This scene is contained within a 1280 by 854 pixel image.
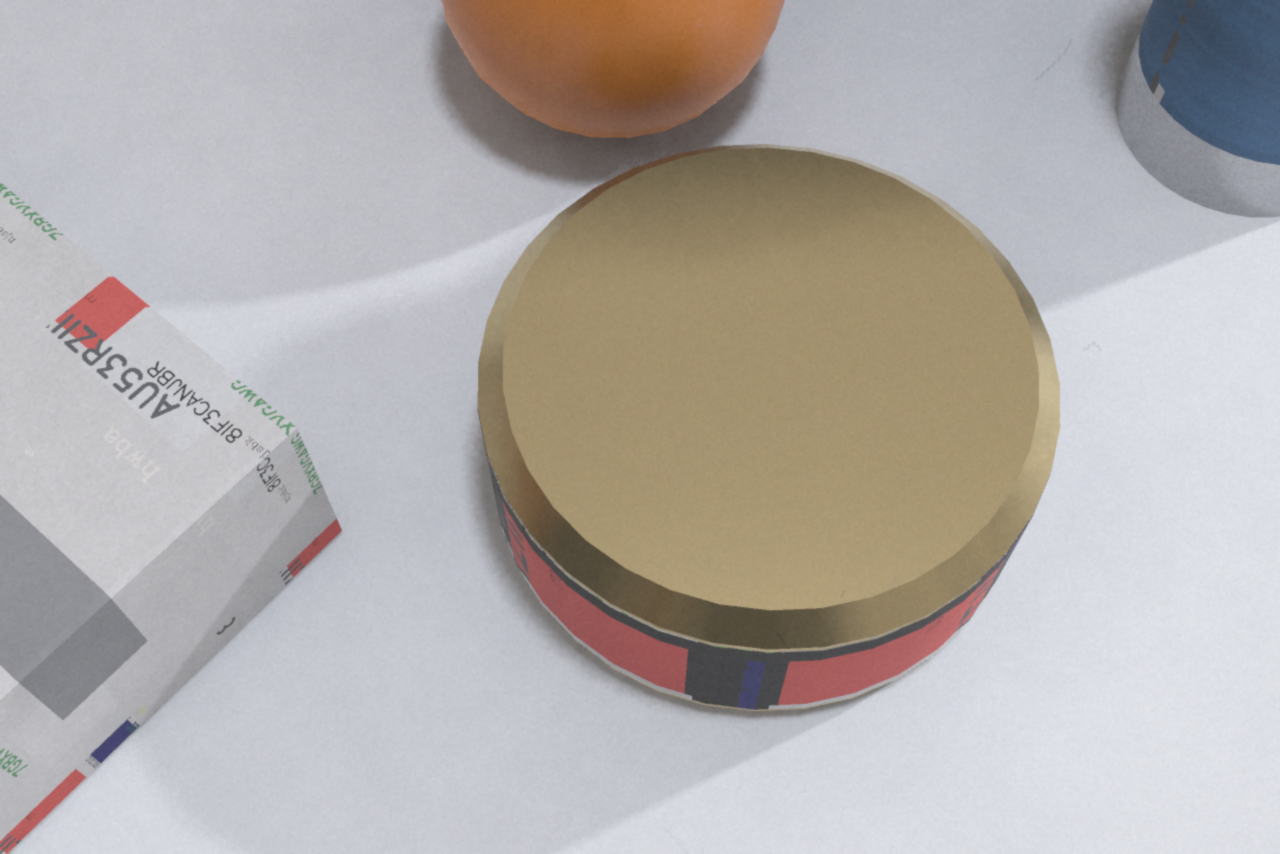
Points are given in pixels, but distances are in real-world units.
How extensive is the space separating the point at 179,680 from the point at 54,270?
6.4 centimetres

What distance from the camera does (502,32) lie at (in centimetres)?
23.7

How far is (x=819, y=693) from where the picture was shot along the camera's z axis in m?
0.211

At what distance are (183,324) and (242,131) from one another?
4.3cm

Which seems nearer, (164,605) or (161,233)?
(164,605)

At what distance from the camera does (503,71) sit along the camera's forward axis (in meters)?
0.244

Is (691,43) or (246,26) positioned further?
(246,26)

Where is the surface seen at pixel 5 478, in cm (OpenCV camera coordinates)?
(-8.7, 0.7, 19.8)

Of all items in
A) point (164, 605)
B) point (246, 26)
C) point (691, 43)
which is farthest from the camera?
point (246, 26)

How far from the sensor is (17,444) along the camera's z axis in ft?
0.659

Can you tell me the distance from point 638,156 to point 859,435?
90 mm

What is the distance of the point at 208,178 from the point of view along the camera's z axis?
10.56 inches

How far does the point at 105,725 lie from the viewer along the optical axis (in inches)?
8.27

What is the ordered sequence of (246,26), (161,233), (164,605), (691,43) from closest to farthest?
(164,605) → (691,43) → (161,233) → (246,26)

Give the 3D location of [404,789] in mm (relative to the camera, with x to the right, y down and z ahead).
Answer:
(-35, 54, 215)

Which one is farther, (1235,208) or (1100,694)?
(1235,208)

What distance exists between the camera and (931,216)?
0.221 meters

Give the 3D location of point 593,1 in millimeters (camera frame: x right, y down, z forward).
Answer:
(-7, -67, 229)

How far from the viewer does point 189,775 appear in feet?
0.708

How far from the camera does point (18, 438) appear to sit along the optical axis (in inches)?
7.92

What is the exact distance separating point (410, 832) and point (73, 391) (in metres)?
0.079

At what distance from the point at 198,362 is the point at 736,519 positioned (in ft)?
0.261

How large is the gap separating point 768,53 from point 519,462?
0.119 metres
